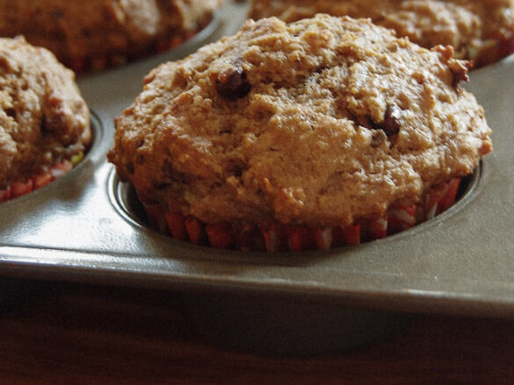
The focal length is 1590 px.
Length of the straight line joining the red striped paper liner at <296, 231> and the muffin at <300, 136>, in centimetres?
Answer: 1.9 cm
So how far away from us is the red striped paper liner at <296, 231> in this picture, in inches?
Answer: 12.1 in
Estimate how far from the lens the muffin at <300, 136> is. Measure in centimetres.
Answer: 31.2 cm
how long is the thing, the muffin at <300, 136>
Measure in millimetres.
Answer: 75 mm
